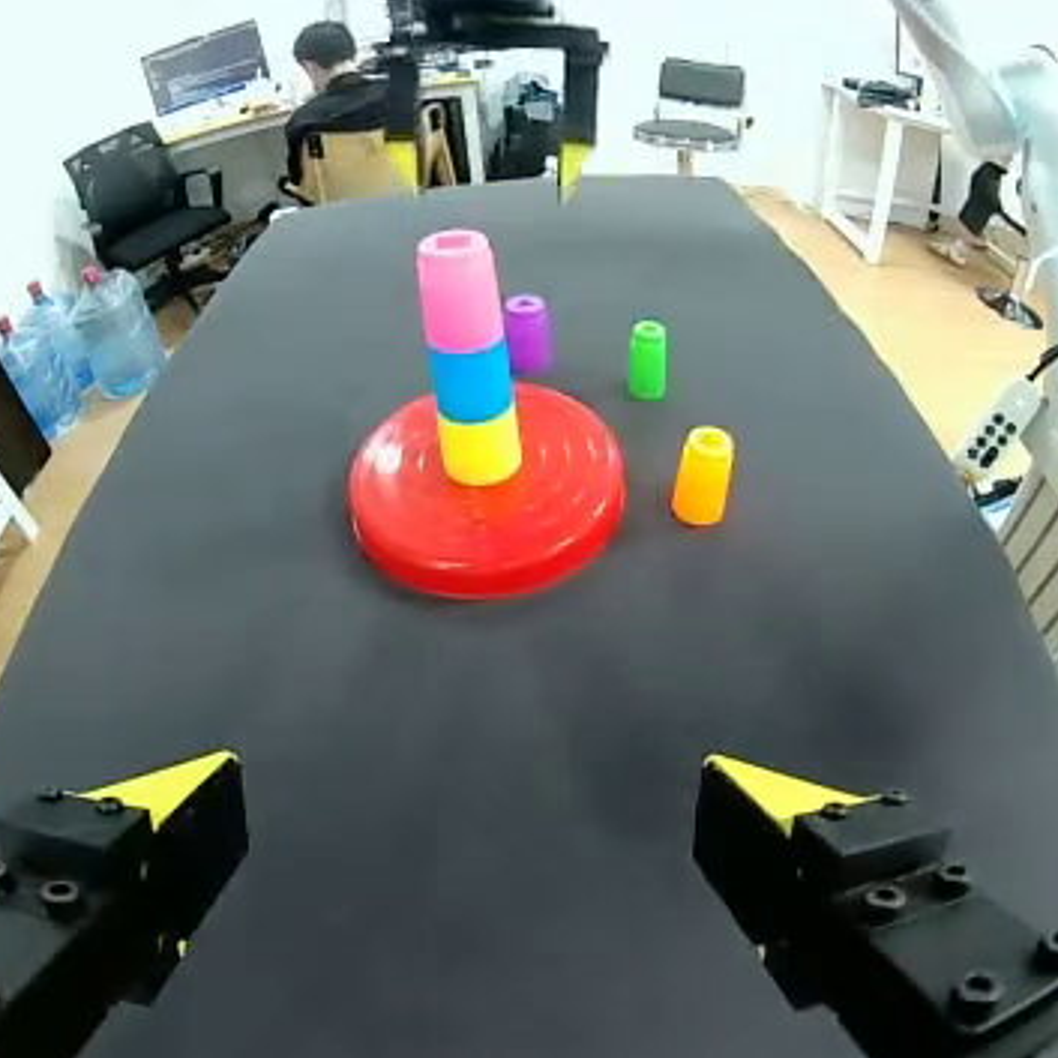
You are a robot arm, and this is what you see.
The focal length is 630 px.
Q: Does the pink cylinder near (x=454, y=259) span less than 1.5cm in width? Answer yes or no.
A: No
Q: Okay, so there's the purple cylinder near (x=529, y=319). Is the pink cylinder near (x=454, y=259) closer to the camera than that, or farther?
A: Closer
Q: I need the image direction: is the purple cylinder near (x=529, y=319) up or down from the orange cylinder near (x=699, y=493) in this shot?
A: Up
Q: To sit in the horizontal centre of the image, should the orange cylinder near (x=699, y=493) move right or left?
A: Left
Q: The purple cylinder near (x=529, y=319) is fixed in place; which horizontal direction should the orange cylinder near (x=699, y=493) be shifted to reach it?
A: Left
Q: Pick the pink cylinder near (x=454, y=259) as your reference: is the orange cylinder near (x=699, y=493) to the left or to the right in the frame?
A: Right
